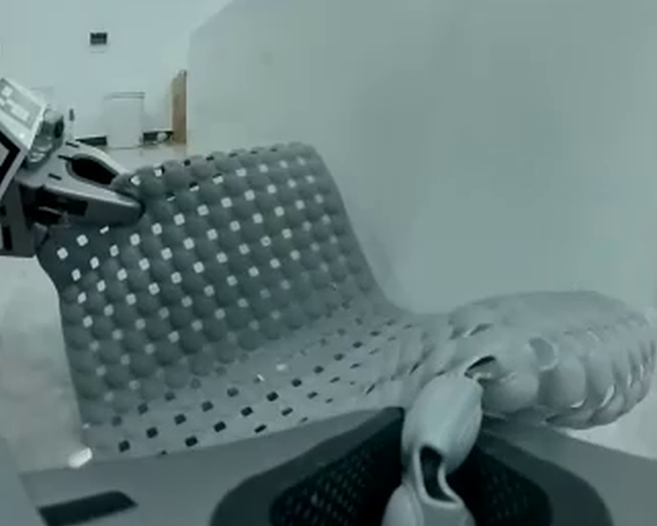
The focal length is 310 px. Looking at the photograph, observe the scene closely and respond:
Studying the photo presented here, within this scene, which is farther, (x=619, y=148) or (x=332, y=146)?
(x=332, y=146)

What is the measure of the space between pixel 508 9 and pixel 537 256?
0.241 m

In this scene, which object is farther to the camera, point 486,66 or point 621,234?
point 486,66

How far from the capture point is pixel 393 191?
37.2cm

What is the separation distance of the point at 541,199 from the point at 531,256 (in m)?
0.057

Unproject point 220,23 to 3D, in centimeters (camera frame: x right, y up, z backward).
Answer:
(-32.4, 62.0, -72.5)

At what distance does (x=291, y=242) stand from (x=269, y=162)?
0.351ft

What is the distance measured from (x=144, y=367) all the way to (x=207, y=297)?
99 millimetres

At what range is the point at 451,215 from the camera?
1.028ft

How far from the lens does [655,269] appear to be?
0.547ft

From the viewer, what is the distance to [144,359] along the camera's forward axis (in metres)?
0.314

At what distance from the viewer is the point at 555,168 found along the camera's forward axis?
0.698 feet

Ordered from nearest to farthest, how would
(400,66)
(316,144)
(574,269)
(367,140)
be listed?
(574,269)
(400,66)
(367,140)
(316,144)

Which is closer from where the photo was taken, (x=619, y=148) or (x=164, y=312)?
(x=619, y=148)

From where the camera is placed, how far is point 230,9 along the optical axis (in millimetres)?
665

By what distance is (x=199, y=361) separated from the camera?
337mm

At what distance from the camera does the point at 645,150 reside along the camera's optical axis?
0.492ft

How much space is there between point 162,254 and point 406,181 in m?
0.283

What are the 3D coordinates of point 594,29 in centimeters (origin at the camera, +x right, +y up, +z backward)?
(19.8, 19.7, -15.2)

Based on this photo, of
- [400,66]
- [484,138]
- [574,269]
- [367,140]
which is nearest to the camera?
[574,269]

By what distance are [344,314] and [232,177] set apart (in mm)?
217

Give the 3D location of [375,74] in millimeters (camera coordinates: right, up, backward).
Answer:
(48, 236, -352)

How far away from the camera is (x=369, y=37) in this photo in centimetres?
34.6
